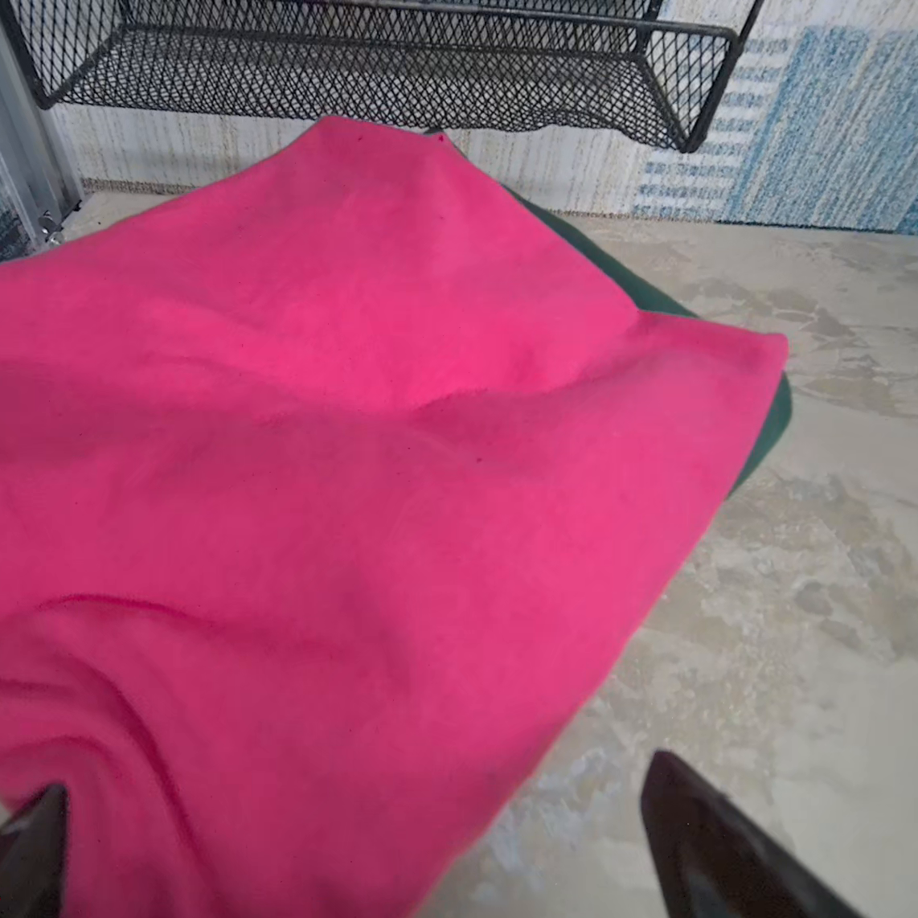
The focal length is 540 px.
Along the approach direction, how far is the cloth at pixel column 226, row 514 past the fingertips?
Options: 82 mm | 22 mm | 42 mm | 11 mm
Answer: 42 mm
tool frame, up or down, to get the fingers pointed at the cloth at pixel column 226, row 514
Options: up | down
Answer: up
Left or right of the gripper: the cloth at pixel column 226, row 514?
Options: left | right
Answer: left
